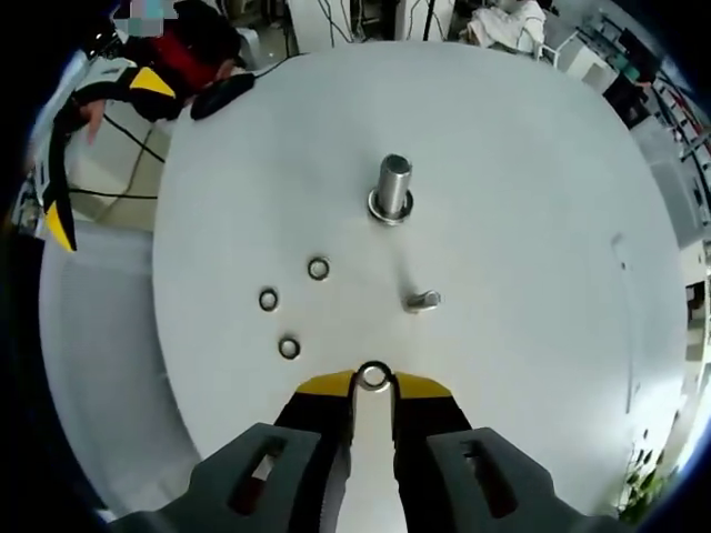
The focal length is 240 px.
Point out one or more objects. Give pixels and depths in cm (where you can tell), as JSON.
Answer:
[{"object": "large bolt", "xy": [391, 187], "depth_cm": 13.9}, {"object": "white desk", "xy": [533, 222], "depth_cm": 19.1}, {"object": "washer", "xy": [374, 364]}, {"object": "small bolt", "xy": [422, 301]}]

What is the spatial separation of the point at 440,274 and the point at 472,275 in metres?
0.029

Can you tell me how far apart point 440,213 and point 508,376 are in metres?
0.158

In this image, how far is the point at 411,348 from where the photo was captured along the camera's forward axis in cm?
17.3

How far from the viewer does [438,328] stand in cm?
17.5

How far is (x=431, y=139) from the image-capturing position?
210 millimetres

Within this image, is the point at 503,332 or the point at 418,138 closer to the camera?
the point at 503,332

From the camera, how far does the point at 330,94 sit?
0.744 ft

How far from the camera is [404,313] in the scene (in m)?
0.178

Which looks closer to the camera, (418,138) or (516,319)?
(516,319)

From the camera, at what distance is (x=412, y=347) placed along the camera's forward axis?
0.173 m

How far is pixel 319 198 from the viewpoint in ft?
0.650

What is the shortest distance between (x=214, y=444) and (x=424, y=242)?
28.7 centimetres

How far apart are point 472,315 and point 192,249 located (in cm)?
27.0

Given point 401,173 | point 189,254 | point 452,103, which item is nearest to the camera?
point 401,173

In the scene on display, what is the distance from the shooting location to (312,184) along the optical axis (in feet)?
0.660

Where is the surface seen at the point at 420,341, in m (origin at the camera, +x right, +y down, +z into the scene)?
(0.043, 0.054, 0.174)

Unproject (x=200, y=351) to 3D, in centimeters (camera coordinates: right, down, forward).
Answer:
(-15.5, 7.5, 17.4)
